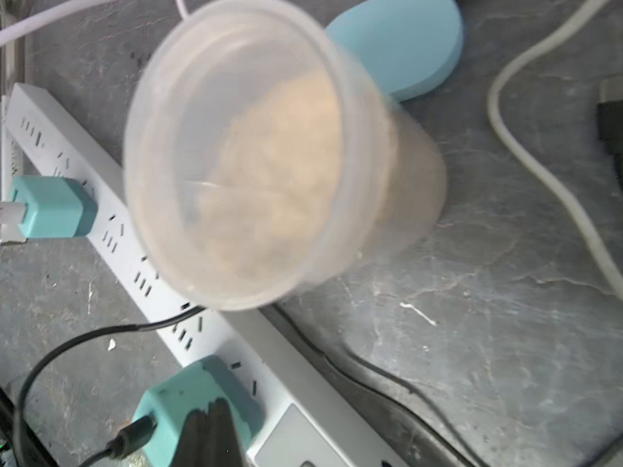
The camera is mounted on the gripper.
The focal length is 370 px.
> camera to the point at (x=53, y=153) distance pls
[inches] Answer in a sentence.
The point at (x=53, y=153) sits 10.7 in from the camera.
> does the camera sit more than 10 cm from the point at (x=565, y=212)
yes
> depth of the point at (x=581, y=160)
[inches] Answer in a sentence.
From the viewpoint of this photo, the point at (x=581, y=160) is 7.0 in away.
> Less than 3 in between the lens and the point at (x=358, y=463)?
no
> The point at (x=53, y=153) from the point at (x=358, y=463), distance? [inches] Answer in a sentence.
The straight-line distance between the point at (x=53, y=153) and the point at (x=358, y=463) is 11.7 in.
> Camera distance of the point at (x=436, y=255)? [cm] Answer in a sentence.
The range from the camera to the point at (x=436, y=255) is 19.5 cm.
